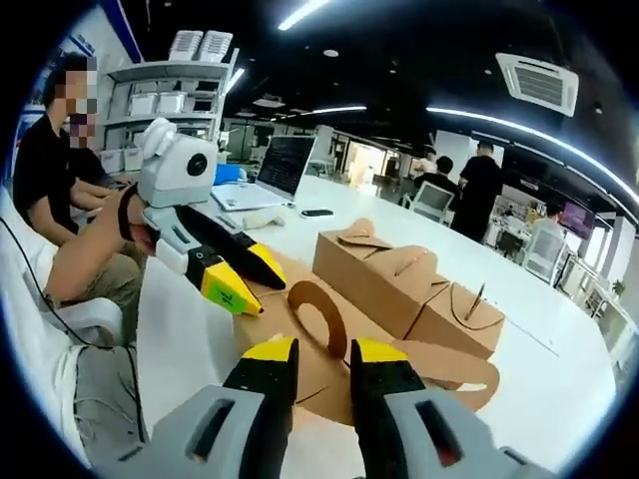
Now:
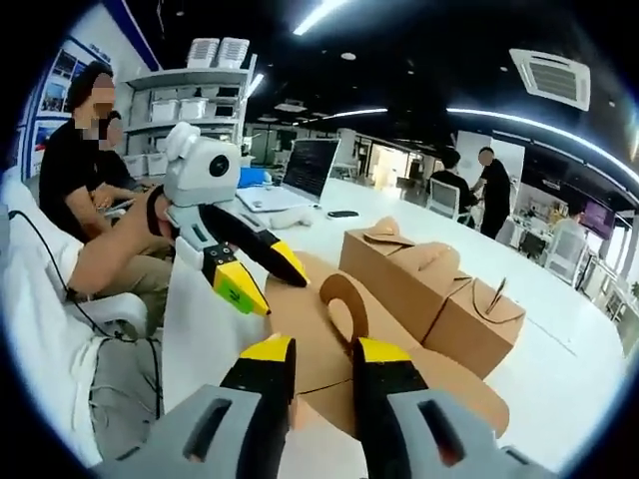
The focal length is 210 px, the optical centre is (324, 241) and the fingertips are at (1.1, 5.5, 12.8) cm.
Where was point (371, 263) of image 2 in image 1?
[346, 267]
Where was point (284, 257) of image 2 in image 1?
[261, 260]
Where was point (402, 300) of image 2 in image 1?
[378, 305]
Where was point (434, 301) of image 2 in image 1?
[411, 308]
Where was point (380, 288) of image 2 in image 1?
[354, 293]
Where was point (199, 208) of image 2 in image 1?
[175, 209]
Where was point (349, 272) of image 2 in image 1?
[321, 276]
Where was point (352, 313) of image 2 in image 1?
[326, 317]
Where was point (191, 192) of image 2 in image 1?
[167, 192]
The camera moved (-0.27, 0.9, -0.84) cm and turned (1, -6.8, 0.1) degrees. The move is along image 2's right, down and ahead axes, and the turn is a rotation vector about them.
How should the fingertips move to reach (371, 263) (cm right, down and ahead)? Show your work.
In image 1: (346, 267)
Lens distortion: small
With the camera's turn undone = (346, 267) rotated by (-1, 6.8, -0.1) degrees = (372, 271)
Parallax in y = 271 − 263 = 8 px, too small to triangulate
Depth by eye ≈ 28.7 cm
Right of the camera ≈ 6.6 cm
Down from the camera ≈ 3.1 cm
From the fingertips = (right, down, depth) − fingertips = (6.6, 3.1, 28.7) − (1.1, 5.5, 12.8) = (5.5, -2.4, 15.9) cm
Would the fingertips close on that exact spot? no
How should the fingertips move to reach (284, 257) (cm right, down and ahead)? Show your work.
In image 1: (261, 260)
Lens distortion: small
With the camera's turn undone = (261, 260) rotated by (-1, 6.8, -0.1) degrees = (287, 263)
Parallax in y = 263 − 257 = 6 px, too small to triangulate
Depth by eye ≈ 19.0 cm
Right of the camera = (x − centre x) × depth / focal length = (284 − 324) × 19.0 / 210 = -3.6 cm
Down from the camera = (y − centre y) × depth / focal length = (257 − 241) × 19.0 / 210 = 1.4 cm
From the fingertips = (right, down, depth) − fingertips = (-3.6, 1.4, 19.0) − (1.1, 5.5, 12.8) = (-4.7, -4.1, 6.2) cm
Would the fingertips close on that exact spot? no
